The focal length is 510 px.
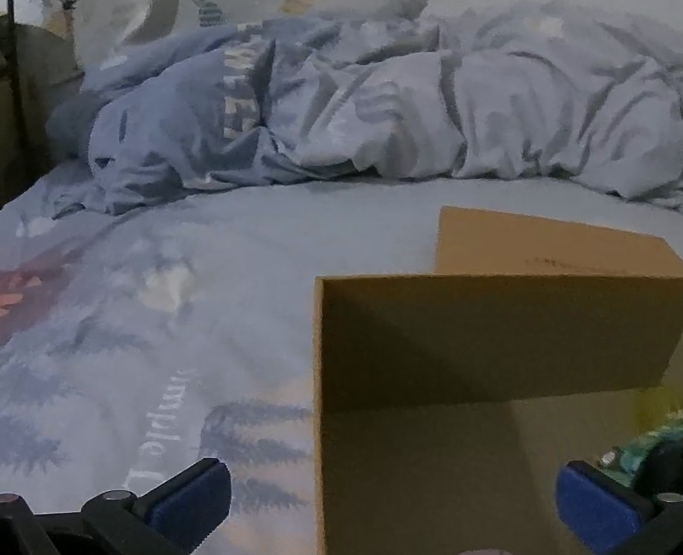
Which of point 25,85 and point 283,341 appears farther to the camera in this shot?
point 25,85

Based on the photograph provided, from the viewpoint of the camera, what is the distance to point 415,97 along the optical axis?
815 millimetres

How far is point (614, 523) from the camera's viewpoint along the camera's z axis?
0.306 ft

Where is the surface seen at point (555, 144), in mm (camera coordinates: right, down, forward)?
(369, -245, 834)

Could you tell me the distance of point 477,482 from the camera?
29.8 centimetres

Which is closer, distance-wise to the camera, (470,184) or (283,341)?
(283,341)

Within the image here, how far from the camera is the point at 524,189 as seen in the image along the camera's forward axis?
0.80 meters

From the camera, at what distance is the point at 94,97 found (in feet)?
3.38

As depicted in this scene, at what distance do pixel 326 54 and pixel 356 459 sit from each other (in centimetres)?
99.0

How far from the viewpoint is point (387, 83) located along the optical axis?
822mm

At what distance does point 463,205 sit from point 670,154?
1.345ft

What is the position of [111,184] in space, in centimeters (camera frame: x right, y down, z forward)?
(-37.8, -16.1, 77.9)

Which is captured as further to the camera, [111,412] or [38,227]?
[38,227]

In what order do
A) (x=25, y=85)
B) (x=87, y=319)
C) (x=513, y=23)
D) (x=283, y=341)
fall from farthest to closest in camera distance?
1. (x=25, y=85)
2. (x=513, y=23)
3. (x=87, y=319)
4. (x=283, y=341)

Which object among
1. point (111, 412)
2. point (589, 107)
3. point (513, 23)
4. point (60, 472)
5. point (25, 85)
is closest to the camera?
point (60, 472)

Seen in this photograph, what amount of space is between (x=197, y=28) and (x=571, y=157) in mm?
935

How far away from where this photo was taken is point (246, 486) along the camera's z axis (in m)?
0.30

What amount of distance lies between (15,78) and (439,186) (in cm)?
121.0

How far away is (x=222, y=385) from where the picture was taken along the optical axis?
0.39m

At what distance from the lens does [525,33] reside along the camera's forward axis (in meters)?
0.96

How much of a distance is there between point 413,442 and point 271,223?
41.7 cm

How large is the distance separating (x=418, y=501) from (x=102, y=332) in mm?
344

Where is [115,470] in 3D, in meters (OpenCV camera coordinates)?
(-0.159, 0.126, 0.313)
